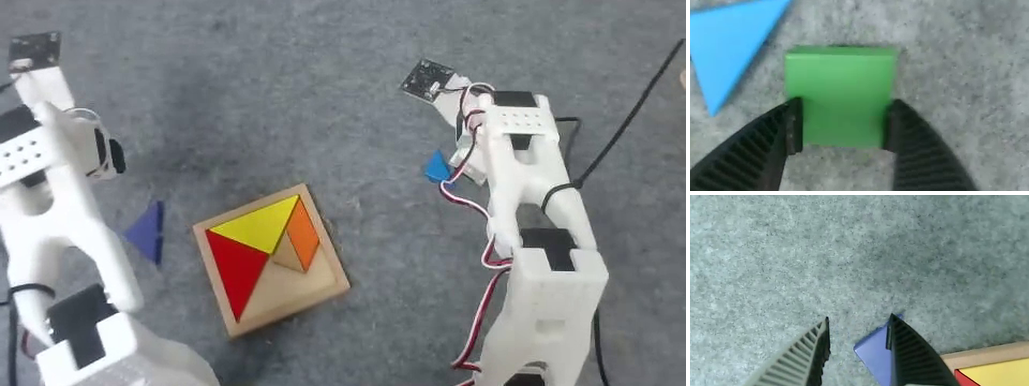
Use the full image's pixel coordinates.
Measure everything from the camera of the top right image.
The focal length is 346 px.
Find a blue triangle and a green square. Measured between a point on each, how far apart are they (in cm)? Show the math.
Blue triangle: pixel (731, 43), depth: about 10.5 cm
Green square: pixel (840, 86), depth: about 11.2 cm
Difference in the image plane: about 3.6 cm
Depth difference = 11.2 - 10.5 = 0.7 cm
Straight-line distance = sqrt(difference in the image plane^2 + depth difference^2) = sqrt(3.6^2 + 0.7^2) = 3.7 cm
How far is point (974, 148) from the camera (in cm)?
14.2
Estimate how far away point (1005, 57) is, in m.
0.130
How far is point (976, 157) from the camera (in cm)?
14.4
